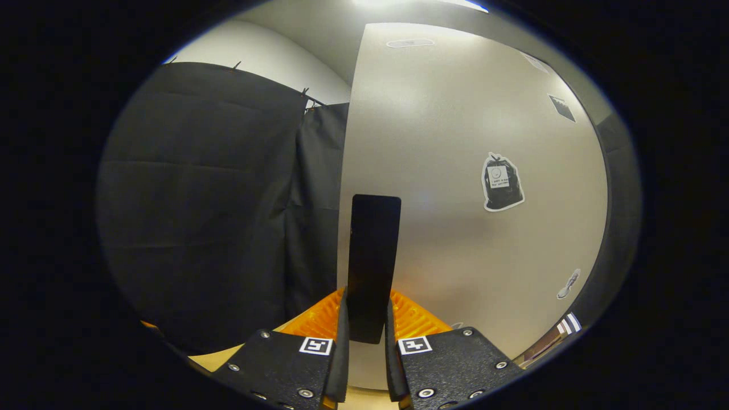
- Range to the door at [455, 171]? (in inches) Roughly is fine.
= 5
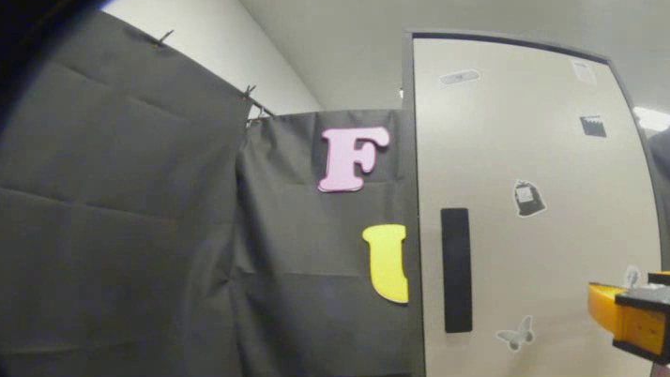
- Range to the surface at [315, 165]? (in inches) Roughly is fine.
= 52
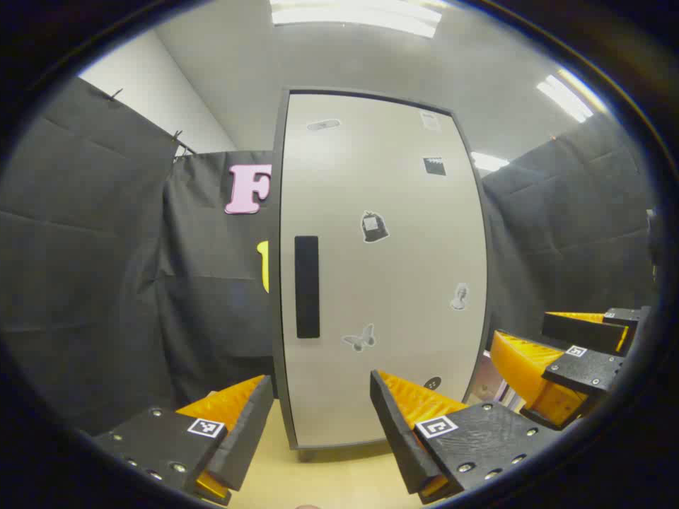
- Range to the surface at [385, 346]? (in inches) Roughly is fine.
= 10
